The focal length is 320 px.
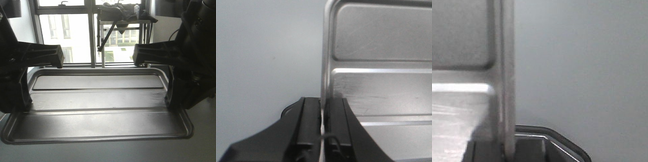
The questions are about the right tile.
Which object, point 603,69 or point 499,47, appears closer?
point 499,47

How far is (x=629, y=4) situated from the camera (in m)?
1.032

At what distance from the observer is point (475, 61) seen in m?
0.115

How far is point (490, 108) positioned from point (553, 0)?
0.932 metres

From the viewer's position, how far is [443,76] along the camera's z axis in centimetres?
11.7

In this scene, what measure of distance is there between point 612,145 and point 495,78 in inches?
35.42

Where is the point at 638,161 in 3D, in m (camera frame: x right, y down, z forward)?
(0.283, 0.233, 0.973)

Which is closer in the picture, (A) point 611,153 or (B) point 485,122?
(B) point 485,122

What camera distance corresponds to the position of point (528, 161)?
0.101 metres

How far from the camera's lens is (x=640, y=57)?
3.341 ft

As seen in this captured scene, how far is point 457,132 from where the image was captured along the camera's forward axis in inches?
4.90

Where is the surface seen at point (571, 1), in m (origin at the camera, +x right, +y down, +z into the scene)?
(0.099, -0.252, 1.019)

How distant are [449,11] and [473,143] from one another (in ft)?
0.155

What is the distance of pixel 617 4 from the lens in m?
1.028

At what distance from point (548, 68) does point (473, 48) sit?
863 mm

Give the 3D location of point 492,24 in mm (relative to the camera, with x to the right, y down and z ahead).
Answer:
(-17, -21, 115)

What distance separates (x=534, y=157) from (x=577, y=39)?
35.22 inches

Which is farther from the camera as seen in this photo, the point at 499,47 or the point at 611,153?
the point at 611,153

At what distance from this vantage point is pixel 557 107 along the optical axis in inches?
38.34

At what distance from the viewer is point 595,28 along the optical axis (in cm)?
101.2

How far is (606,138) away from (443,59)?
0.900m
